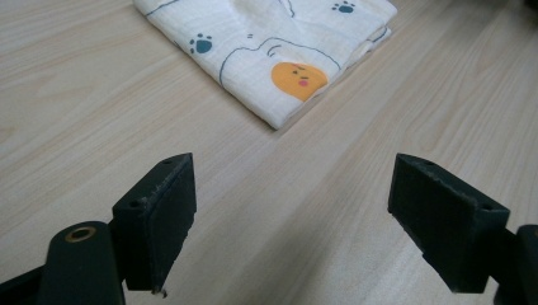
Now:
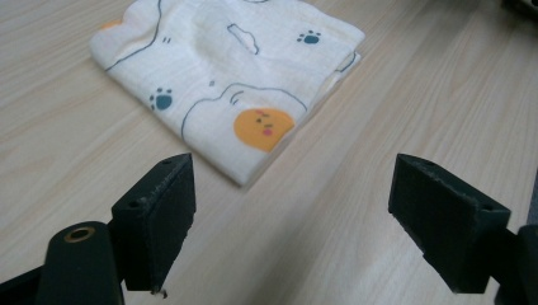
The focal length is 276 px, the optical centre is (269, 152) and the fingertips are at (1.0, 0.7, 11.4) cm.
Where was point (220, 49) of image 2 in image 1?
[259, 5]
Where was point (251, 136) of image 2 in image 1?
[288, 84]
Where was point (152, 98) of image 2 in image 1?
[193, 42]
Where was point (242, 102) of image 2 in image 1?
[279, 55]
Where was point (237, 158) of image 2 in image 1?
[274, 102]
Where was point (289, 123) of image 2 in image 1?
[323, 79]
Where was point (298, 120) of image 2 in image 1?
[332, 78]
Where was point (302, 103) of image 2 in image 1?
[336, 63]
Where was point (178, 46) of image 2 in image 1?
[217, 1]
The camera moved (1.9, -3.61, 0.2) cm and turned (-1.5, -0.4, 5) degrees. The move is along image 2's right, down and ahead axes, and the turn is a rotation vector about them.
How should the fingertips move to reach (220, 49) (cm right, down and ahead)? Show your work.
Same point in image 1: (259, 5)
Lens distortion: small
Corrected for the turn = (259, 5) rotated by (1.5, 0.4, -5) degrees = (248, -3)
Parallax in y = -3 − 49 = -52 px
Pixels from centre = -3 − 152 = -155 px
Depth = (focal length × move down − pixels from centre × move ahead) / parallax = (276 × (-3.61) − (-155) × 0.2) / (-52) = (-996.36 − (-31)) / (-52) = -965.36 / (-52) = 18.6 cm
Right of the camera = (x − centre x) × depth / focal length = (220 − 269) × 18.6 / 276 = -3.3 cm
Down from the camera = (y − centre y) × depth / focal length = (49 − 152) × 18.6 / 276 = -6.9 cm
Offset = (right, down, depth) − fingertips = (-3.3, -6.9, 18.6) − (1.0, 0.7, 11.4) = (-4.3, -7.6, 7.2) cm
Between the fingers? no
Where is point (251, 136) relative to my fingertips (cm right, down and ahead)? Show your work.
Same point in image 1: (288, 84)
Lens distortion: small
Corrected for the turn = (288, 84) rotated by (1.5, 0.4, -5) degrees = (284, 75)
Parallax in y = 75 − 136 = -61 px
Pixels from centre = 75 − 152 = -77 px
Depth = (focal length × move down − pixels from centre × move ahead) / parallax = (276 × (-3.61) − (-77) × 0.2) / (-61) = (-996.36 − (-15.4)) / (-61) = -980.96 / (-61) = 16.1 cm
Right of the camera = (x − centre x) × depth / focal length = (251 − 269) × 16.1 / 276 = -1.1 cm
Down from the camera = (y − centre y) × depth / focal length = (136 − 152) × 16.1 / 276 = -0.9 cm
Offset = (right, down, depth) − fingertips = (-1.1, -0.9, 16.1) − (1.0, 0.7, 11.4) = (-2.1, -1.6, 4.7) cm
Between the fingers? no
